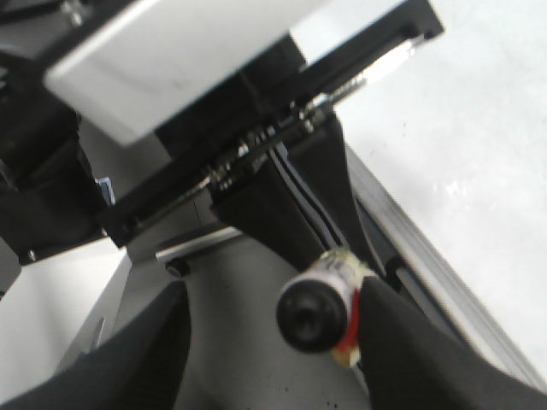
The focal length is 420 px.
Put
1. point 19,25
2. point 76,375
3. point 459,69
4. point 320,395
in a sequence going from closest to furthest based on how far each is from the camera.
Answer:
point 76,375 → point 19,25 → point 459,69 → point 320,395

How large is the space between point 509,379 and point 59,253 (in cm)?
42.9

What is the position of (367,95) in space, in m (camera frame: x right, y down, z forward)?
(0.074, -0.081, 0.339)

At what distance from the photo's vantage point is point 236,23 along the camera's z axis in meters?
0.089

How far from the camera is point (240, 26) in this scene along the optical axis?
0.090 metres

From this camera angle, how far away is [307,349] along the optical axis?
10.7 cm

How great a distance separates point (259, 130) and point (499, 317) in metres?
0.179

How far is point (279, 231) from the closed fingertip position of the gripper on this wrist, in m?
0.057

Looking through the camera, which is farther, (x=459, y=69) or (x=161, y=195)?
(x=459, y=69)

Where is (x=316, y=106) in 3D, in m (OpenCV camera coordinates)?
(0.015, -0.033, 0.154)

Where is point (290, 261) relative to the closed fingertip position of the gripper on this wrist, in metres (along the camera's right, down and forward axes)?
(0.005, -0.004, 0.060)

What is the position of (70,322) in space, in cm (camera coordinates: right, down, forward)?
(-18.9, 11.6, 38.6)

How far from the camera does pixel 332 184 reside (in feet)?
0.542

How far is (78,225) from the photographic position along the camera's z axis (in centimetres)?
40.4

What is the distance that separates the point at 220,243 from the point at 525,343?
1.195 m

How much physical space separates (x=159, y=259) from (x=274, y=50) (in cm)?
124.6

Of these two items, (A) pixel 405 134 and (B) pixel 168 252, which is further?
(B) pixel 168 252

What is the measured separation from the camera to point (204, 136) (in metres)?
0.155

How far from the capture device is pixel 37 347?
374mm

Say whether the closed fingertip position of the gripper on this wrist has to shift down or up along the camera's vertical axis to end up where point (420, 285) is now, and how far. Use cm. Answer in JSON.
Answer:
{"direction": "down", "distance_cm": 2.6}

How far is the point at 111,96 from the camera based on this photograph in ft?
0.291

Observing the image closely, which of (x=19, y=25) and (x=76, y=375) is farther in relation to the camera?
(x=19, y=25)

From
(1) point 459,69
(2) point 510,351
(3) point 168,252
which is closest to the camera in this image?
(2) point 510,351

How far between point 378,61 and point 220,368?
3.628 feet

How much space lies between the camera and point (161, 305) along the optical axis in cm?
9.6

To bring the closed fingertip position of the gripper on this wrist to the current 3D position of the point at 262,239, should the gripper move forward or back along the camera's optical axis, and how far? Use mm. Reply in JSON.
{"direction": "forward", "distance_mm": 60}
